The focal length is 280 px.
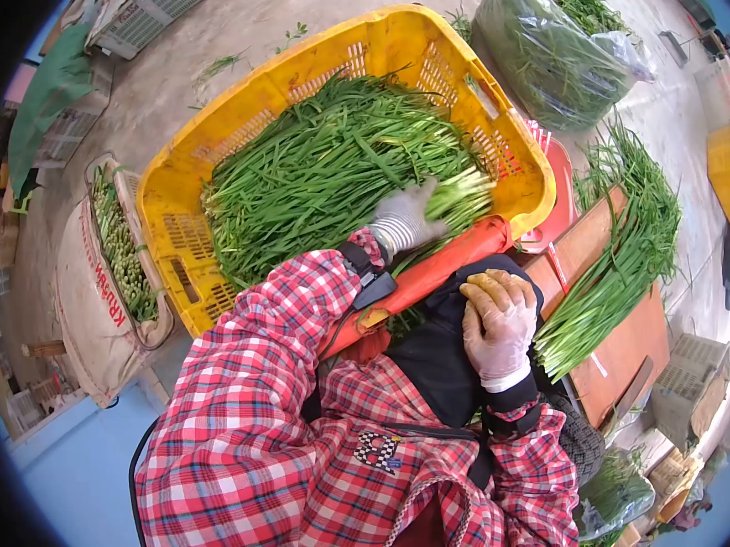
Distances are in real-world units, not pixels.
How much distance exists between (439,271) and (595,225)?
0.367 metres

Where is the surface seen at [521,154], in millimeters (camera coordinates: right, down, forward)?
(259, -204, 390)

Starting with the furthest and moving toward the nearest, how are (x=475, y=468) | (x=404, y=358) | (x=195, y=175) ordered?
(x=195, y=175), (x=404, y=358), (x=475, y=468)

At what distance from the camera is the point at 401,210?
0.413 metres

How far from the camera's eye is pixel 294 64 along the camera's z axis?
39.0 cm

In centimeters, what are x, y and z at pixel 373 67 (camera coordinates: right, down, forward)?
(0.5, -46.3, 50.7)

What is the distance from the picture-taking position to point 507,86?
65.5cm

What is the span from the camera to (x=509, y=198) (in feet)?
1.610

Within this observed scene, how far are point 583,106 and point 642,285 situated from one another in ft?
1.789

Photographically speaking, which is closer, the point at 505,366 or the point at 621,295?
the point at 505,366

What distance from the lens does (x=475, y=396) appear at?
0.339 metres

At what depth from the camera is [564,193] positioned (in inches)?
22.45

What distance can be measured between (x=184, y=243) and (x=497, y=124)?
663 mm

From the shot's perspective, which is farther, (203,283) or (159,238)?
(203,283)

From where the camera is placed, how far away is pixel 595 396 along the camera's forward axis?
1.509ft

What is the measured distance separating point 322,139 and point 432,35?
306mm

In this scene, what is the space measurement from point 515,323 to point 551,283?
0.262 meters

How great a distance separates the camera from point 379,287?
15.53 inches

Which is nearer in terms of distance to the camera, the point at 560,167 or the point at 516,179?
the point at 516,179

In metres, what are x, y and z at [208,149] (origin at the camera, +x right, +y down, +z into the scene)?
(-0.341, -0.259, 0.487)

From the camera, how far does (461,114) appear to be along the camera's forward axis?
489mm

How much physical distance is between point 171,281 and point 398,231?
42.6 centimetres

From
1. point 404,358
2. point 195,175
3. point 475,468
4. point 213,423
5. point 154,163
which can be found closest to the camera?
point 213,423
